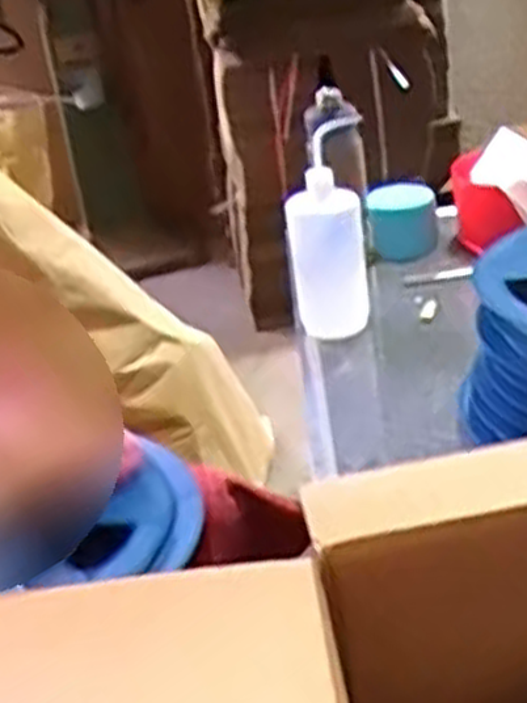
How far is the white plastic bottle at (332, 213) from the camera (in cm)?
124.1
